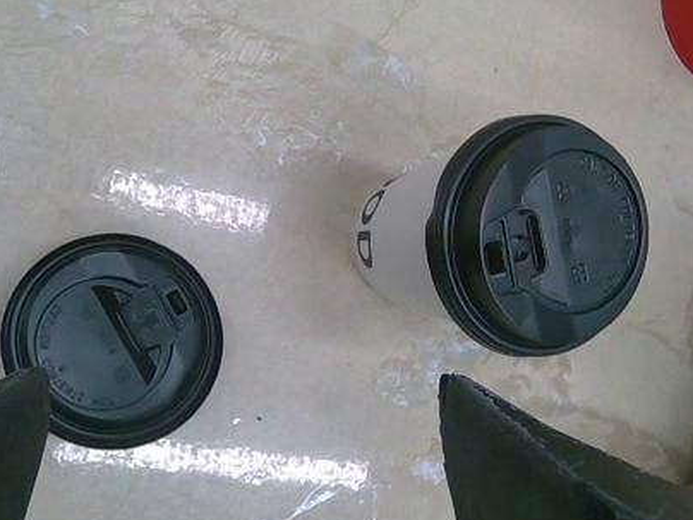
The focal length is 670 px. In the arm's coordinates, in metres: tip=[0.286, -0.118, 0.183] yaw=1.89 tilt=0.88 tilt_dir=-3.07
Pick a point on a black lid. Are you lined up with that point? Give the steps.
Black lid: at (114, 313)
Spot straight below the gripper: (155, 331)
Offset right in the picture ≈ -0.018 m
Offset up in the picture ≈ 0.008 m
Picture right, in the arm's axes = (cos(yaw), sin(yaw)) = (cos(1.89), sin(1.89)) = (-0.314, 0.949)
Picture up, in the arm's axes = (-sin(yaw), cos(yaw)) = (-0.949, -0.314)
Move = offset right × picture right + offset up × picture up = -0.018 × (-0.314, 0.949) + 0.008 × (-0.949, -0.314) = (-0.002, -0.020) m
Target = tip + move = (0.286, -0.118) + (-0.002, -0.020) = (0.284, -0.138) m
Distance to move = √((-0.002)² + (-0.020)²) = 0.02010 m
Lined up (within 0.02 m)? 0.02010 ≥ 0.02, so no
